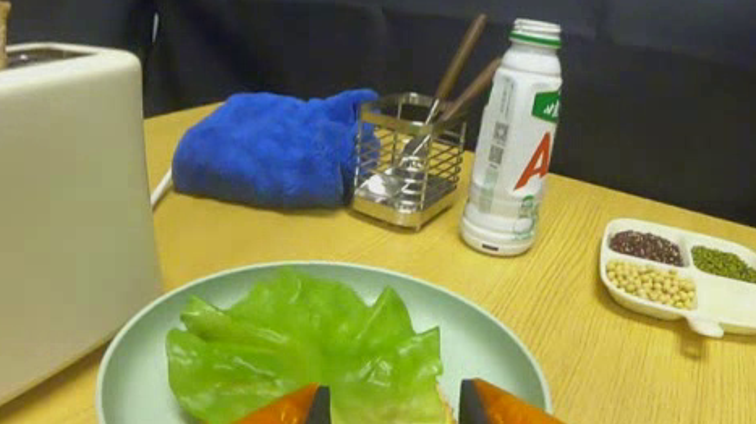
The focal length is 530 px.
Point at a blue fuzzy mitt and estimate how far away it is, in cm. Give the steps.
Position in the image: (267, 156)
Endpoints: (175, 153), (353, 147)
Size in pixels = sqrt((353 - 175)**2 + (153 - 147)**2) = 178 px
Real size ~ 15.9 cm
Depth = focal length * real size / size in pixels = 530 * 15.9 / 178 = 47.3 cm
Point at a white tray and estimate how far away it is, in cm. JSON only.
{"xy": [743, 309], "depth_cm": 32.4}
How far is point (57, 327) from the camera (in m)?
0.204
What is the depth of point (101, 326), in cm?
23.2
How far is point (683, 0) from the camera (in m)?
0.523
